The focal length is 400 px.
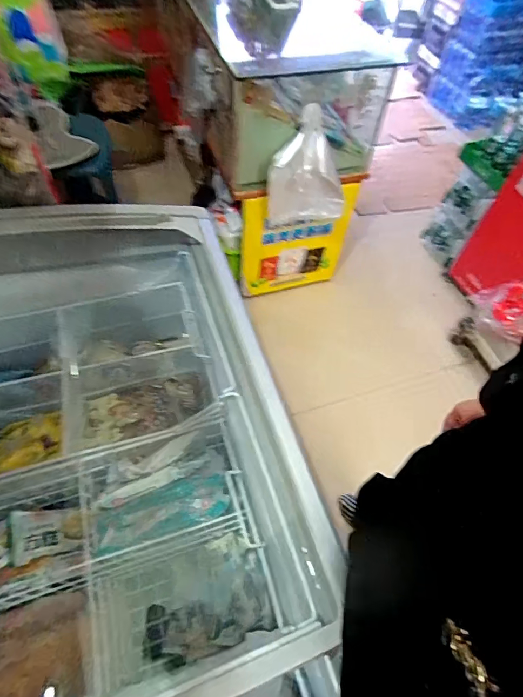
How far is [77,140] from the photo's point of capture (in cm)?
149.0

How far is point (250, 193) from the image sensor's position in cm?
133.2

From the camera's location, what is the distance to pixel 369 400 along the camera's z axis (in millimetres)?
1582

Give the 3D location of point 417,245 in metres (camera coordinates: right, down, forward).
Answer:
(0.786, -0.522, 2.027)

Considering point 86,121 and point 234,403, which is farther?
point 86,121

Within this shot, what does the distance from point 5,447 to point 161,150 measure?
1.963 meters

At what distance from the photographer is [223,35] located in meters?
2.041

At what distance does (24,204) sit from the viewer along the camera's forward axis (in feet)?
2.430

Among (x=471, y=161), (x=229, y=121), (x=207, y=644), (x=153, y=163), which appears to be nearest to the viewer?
(x=207, y=644)

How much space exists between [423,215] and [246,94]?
1345 mm

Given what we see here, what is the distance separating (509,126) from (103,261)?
4.961ft

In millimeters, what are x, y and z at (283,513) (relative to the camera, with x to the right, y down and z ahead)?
(32, 237, 580)

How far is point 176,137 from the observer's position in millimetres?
2174

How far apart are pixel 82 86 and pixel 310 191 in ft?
4.204

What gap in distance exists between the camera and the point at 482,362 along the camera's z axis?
1618 millimetres

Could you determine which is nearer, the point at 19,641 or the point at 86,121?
the point at 19,641

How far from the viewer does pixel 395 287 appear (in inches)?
77.48

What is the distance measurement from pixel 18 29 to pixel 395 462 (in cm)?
157.8

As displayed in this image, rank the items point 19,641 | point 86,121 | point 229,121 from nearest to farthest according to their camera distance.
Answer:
1. point 19,641
2. point 229,121
3. point 86,121

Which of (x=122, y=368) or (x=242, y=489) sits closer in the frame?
(x=242, y=489)

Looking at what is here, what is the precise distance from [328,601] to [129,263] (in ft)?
2.275

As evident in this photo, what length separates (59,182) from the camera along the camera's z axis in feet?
5.037

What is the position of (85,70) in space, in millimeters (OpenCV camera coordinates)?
(-775, -1221, 1767)
